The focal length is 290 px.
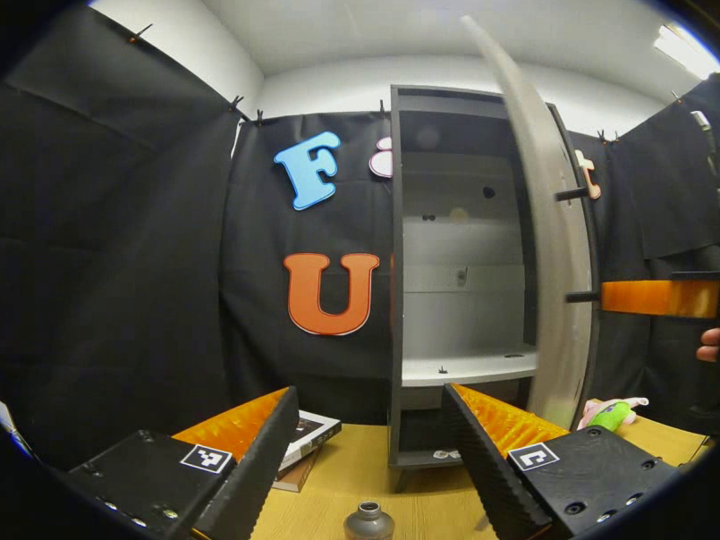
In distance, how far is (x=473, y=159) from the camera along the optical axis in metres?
0.725

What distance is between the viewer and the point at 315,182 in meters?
0.996

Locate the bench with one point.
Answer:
[423,511]

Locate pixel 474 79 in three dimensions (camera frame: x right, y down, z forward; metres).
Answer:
(0.760, -1.480, 1.422)

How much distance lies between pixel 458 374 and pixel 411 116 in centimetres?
56.9

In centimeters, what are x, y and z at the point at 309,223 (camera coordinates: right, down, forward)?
(-17.6, -18.1, 95.8)

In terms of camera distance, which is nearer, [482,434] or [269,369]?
[482,434]

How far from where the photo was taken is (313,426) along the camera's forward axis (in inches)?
23.09

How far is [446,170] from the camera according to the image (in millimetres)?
727

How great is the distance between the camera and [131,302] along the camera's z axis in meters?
0.616

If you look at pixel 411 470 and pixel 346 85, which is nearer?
pixel 411 470

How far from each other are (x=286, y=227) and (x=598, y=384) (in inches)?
54.80

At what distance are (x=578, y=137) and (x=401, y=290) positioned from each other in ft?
4.380

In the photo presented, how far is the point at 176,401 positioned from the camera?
0.673 m

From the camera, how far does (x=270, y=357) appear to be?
0.882m

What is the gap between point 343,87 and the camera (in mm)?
1562

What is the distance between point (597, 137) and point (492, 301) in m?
1.231
